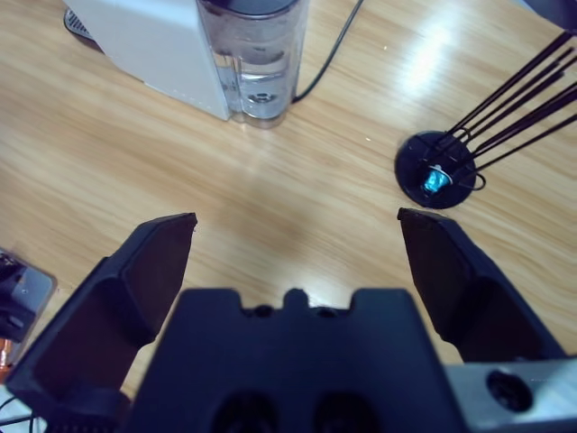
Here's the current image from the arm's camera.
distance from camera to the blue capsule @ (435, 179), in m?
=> 0.326 m.
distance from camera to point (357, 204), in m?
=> 0.354 m.
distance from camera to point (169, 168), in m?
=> 0.344 m.
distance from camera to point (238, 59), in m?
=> 0.244 m.
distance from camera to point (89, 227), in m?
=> 0.325 m.
